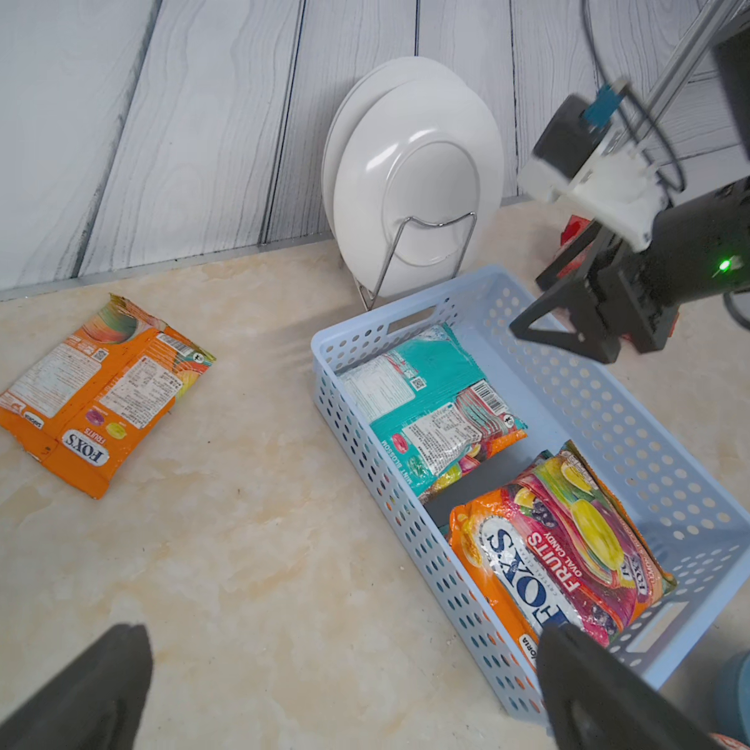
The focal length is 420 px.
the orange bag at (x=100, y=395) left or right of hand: Left
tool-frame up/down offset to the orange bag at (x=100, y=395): Down: 8.4 cm
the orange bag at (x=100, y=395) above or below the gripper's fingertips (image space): Above
